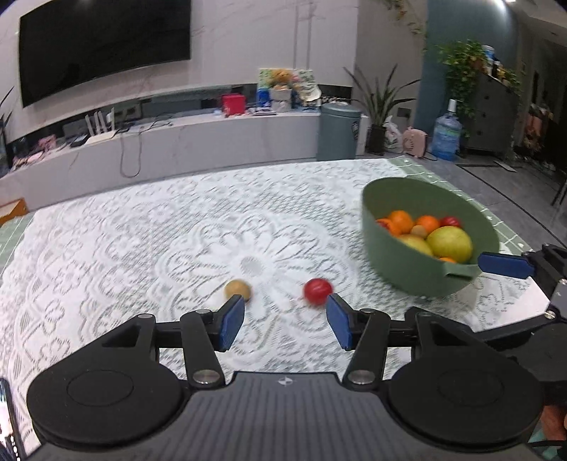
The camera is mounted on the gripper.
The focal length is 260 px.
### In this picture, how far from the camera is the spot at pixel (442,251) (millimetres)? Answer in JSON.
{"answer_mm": 293}

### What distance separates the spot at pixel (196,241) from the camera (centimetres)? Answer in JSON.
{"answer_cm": 35.6}

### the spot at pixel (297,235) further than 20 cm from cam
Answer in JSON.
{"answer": true}

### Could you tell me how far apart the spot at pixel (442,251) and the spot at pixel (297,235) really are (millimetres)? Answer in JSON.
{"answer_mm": 201}

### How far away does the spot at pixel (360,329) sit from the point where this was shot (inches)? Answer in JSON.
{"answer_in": 3.9}

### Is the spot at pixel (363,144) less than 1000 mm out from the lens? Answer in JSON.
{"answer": false}

